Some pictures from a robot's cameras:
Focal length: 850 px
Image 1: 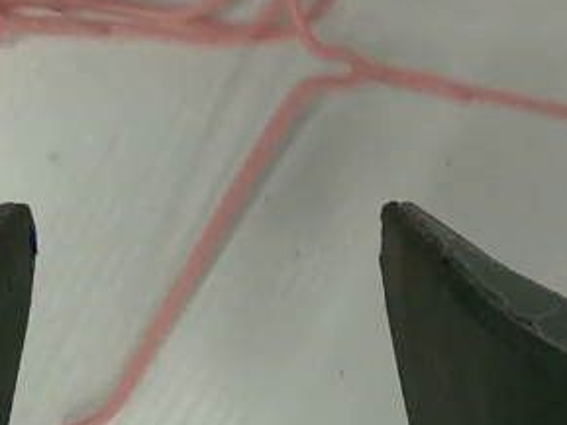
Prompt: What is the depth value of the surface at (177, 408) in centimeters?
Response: about 28.9 centimetres

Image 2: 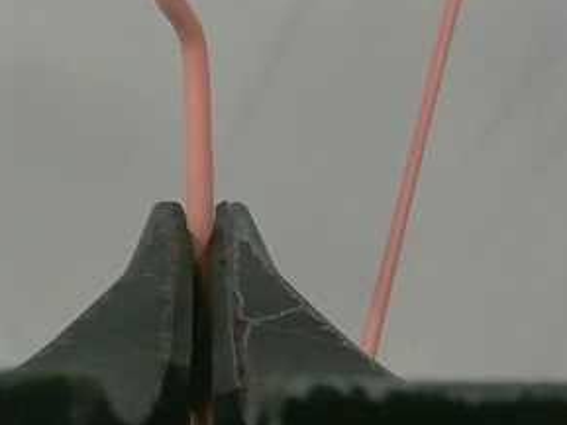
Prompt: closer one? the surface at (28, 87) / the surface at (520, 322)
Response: the surface at (28, 87)

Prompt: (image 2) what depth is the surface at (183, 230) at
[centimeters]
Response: about 12.7 centimetres

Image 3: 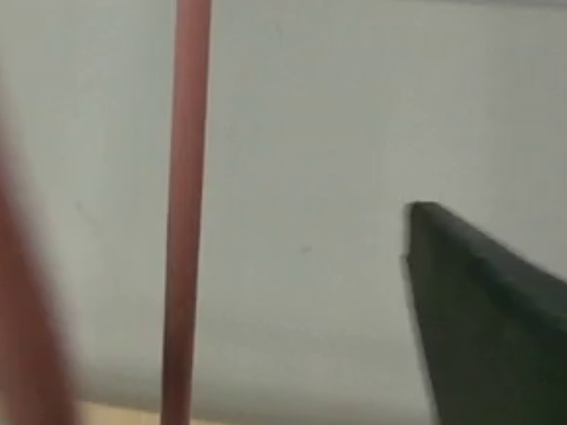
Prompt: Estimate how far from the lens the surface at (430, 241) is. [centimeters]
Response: about 13.8 centimetres

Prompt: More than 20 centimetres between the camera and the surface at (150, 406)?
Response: yep

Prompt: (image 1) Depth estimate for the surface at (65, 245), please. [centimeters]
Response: about 27.6 centimetres

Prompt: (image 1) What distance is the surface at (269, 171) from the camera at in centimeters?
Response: about 27.8 centimetres

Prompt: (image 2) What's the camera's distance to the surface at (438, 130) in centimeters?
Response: about 45.2 centimetres

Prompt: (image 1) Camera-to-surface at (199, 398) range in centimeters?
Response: about 28.9 centimetres

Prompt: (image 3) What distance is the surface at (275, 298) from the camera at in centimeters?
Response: about 44.9 centimetres

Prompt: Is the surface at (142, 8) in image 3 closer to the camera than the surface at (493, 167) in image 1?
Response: nope

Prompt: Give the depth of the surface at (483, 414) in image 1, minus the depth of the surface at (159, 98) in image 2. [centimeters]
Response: -35.1 centimetres

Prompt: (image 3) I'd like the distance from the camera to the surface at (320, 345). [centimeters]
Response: about 44.0 centimetres

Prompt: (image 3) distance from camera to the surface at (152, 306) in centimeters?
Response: about 45.6 centimetres

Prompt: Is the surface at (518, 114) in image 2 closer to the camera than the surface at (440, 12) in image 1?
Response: nope

